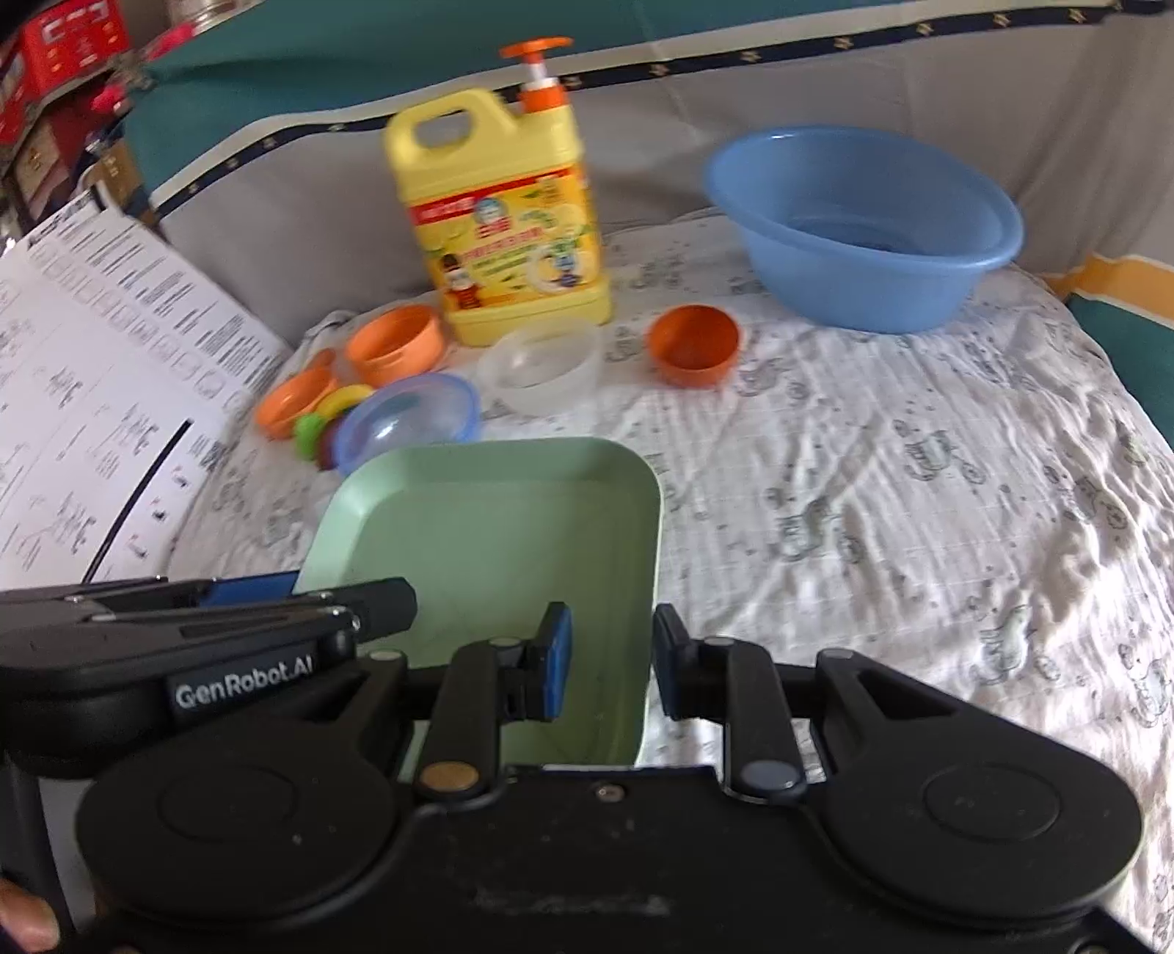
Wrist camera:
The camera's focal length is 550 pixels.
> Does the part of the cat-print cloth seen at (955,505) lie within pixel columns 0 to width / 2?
no
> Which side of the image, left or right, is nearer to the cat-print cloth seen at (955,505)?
right
